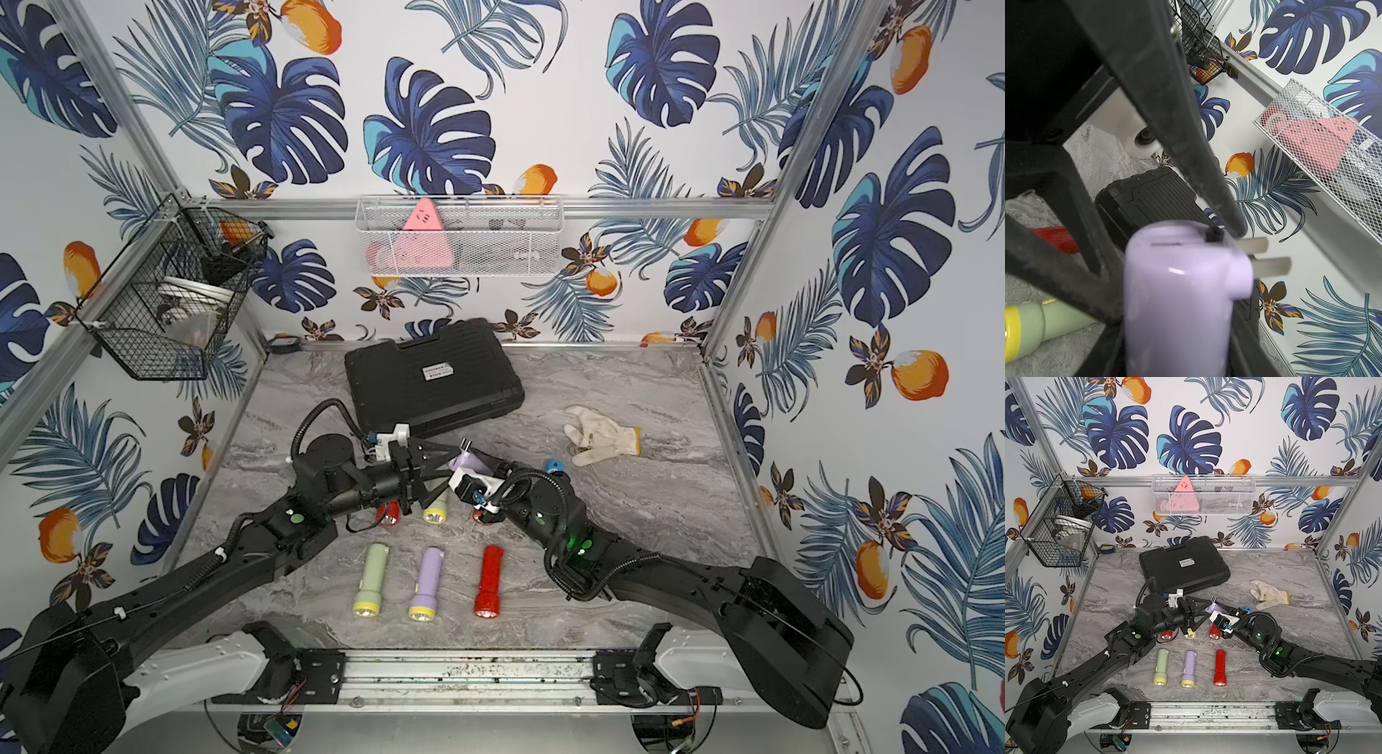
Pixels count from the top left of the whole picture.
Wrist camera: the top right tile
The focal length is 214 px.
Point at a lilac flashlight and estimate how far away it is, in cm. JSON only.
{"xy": [1179, 298], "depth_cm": 6.1}
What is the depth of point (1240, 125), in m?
0.649
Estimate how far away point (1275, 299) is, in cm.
56.4
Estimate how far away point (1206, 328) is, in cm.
6.3
